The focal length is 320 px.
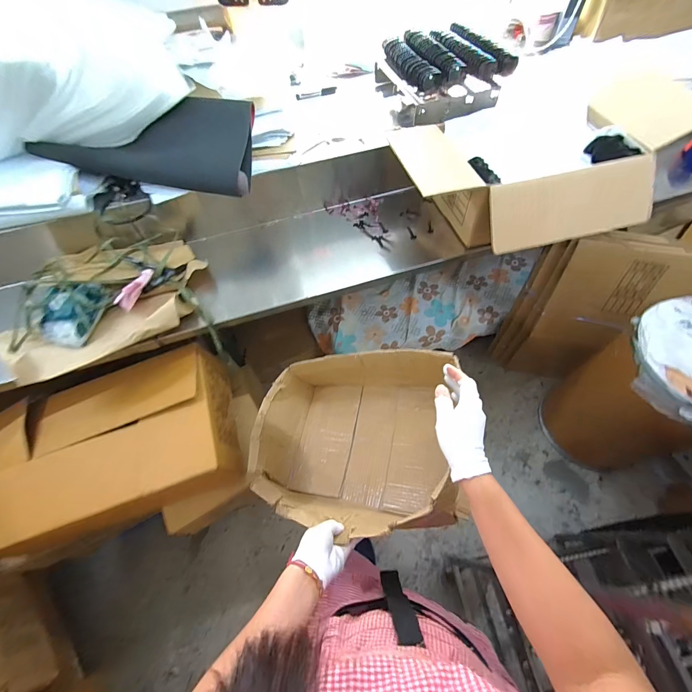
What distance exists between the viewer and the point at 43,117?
2.242 ft

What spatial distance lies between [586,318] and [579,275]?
16.9cm

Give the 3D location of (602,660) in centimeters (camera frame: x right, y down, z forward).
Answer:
(22.6, 27.7, 27.9)

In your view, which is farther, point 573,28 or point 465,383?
point 573,28

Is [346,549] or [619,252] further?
[619,252]

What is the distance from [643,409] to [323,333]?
3.870 ft

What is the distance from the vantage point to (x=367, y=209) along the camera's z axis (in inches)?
35.96

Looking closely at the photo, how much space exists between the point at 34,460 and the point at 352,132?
1.125 m

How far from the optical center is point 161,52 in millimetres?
729

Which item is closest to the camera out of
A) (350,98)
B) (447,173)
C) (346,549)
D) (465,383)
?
(465,383)

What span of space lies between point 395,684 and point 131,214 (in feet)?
3.109

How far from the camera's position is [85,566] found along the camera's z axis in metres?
1.096

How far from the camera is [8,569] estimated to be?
0.745m

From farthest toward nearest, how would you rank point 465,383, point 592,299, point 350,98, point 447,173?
point 592,299
point 350,98
point 447,173
point 465,383

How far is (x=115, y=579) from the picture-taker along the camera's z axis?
3.631 feet

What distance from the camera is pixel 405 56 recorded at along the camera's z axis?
878mm

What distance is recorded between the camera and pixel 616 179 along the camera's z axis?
710 mm

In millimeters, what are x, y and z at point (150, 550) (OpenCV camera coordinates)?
(-706, 739, 1141)

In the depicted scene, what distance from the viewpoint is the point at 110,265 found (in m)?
0.783

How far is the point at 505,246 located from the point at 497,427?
2.890 feet

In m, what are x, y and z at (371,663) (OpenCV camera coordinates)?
(0.019, 0.240, 0.238)

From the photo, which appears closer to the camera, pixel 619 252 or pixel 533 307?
pixel 619 252

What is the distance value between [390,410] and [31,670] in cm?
92.5
